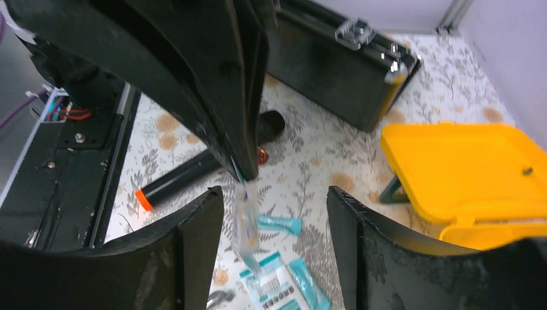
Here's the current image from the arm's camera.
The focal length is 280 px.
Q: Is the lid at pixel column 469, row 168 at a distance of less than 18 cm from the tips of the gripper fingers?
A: nope
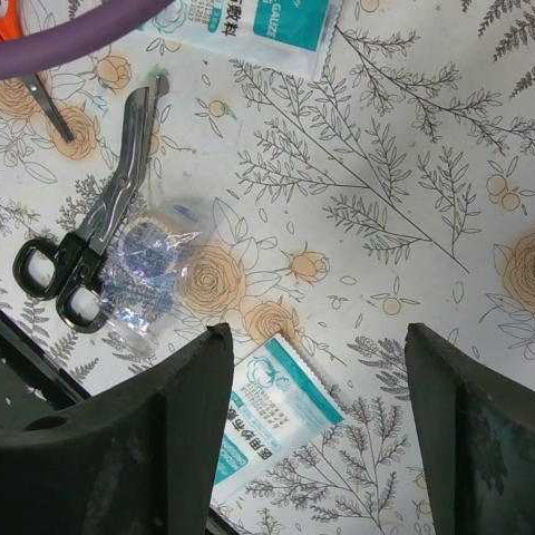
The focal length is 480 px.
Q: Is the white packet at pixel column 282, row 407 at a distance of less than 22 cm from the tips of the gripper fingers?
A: yep
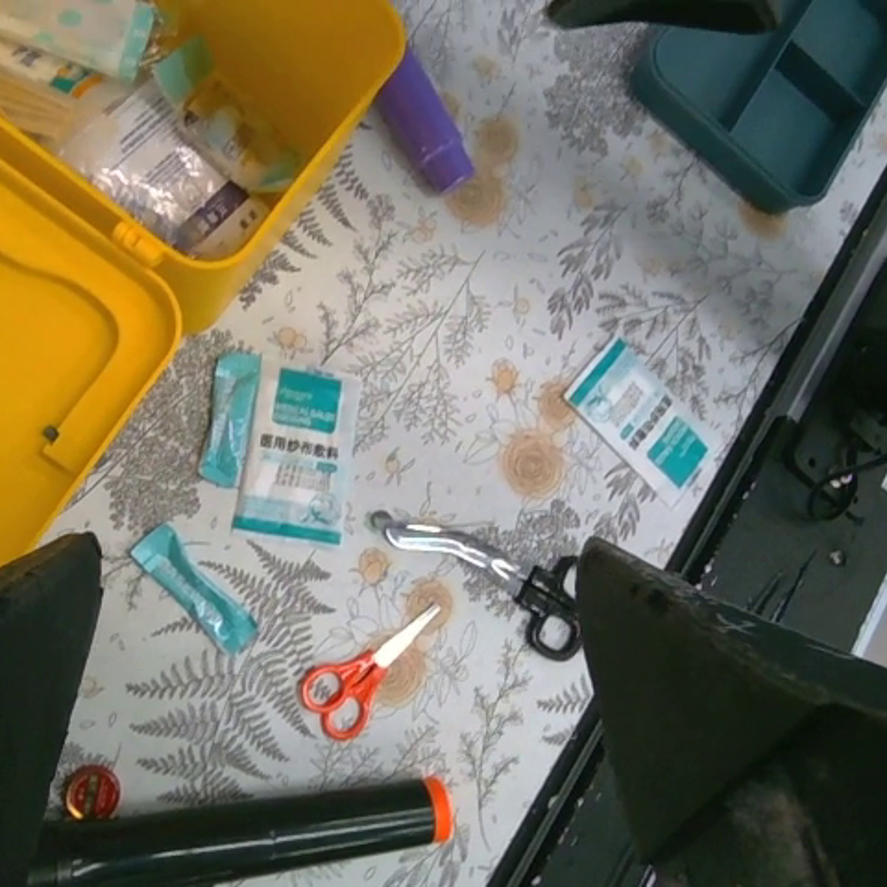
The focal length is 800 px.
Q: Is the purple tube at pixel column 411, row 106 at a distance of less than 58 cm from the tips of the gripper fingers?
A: yep
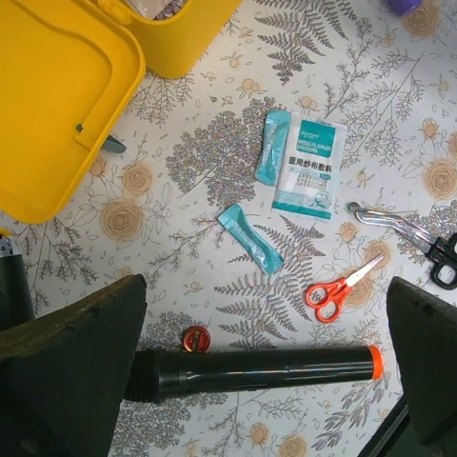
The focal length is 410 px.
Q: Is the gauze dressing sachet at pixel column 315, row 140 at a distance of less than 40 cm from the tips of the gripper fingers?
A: yep
